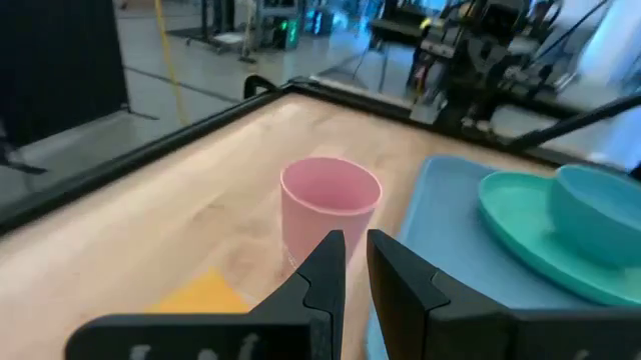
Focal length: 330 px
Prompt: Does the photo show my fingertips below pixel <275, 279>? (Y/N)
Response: N.

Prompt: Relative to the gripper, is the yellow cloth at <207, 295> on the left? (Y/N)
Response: Y.

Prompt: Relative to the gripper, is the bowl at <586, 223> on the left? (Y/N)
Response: N.

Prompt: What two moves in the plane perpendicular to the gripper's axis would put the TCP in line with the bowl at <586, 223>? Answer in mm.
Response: Shift 286 mm right and 111 mm down.

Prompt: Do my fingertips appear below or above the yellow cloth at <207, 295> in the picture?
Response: The fingertips appear above the yellow cloth at <207, 295> in the picture.

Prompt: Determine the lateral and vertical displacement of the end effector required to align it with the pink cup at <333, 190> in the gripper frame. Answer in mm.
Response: Shift 2 mm left and 52 mm down.

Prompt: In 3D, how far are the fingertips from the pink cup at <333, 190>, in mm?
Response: I'd put it at 186 mm.

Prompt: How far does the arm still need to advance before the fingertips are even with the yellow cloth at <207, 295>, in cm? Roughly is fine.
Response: The yellow cloth at <207, 295>: 11 cm.

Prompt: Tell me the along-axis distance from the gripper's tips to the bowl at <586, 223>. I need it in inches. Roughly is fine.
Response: Close to 9 in.

